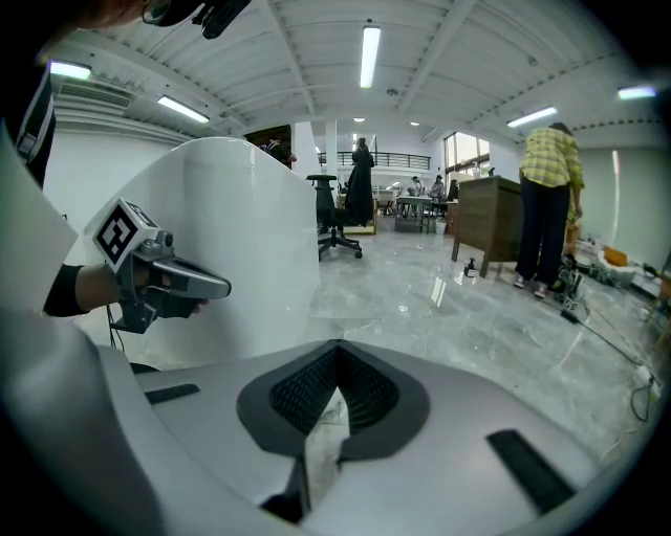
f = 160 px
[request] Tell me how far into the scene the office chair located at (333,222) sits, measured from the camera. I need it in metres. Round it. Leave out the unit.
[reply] 1.36
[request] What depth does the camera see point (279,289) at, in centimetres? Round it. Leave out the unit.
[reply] 42
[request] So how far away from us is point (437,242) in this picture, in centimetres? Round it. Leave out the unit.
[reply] 221
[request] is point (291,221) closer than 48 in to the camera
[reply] Yep.
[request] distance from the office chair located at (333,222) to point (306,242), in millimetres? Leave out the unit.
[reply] 732
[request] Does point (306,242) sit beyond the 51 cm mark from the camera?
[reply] Yep.
